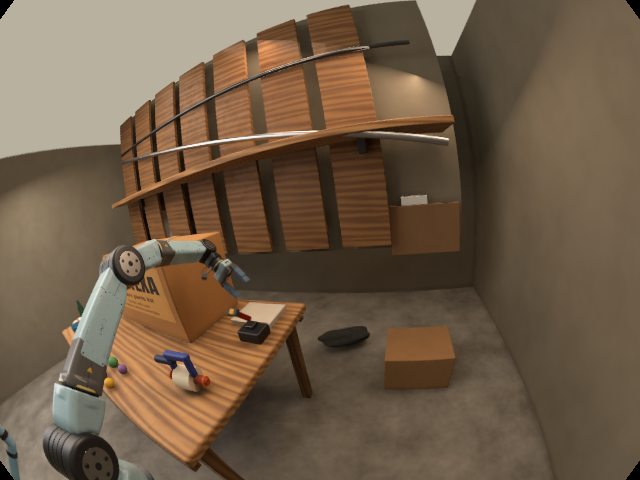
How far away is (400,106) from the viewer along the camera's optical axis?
1.35m

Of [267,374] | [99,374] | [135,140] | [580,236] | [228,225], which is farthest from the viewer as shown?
[135,140]

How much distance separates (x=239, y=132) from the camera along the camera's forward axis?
162.5 cm

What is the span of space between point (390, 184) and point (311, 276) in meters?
1.76

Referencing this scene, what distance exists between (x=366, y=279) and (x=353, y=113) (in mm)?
1923

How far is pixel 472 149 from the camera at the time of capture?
1.97 m

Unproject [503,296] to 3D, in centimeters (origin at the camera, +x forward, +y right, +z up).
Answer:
(150.5, 154.1, -47.5)

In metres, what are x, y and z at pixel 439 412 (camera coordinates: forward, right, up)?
(1.028, 0.732, -1.056)

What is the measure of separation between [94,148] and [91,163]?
242 mm

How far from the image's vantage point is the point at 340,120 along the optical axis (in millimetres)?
1398

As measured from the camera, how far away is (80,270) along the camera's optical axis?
1979 millimetres

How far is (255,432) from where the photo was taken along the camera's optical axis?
1.09 meters

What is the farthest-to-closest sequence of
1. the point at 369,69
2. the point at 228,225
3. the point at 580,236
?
the point at 228,225
the point at 369,69
the point at 580,236

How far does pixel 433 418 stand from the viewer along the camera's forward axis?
1001 millimetres

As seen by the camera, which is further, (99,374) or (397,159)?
(397,159)

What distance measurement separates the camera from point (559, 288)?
0.76 metres

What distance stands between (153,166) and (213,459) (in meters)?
2.63

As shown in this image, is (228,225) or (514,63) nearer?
(514,63)

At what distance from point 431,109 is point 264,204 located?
4.610ft

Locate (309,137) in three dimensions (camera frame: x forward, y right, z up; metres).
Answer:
(1.234, -0.059, 0.578)

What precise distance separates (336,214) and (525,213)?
1.37 meters

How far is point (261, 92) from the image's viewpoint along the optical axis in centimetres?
158.9

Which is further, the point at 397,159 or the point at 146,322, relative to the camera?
the point at 397,159
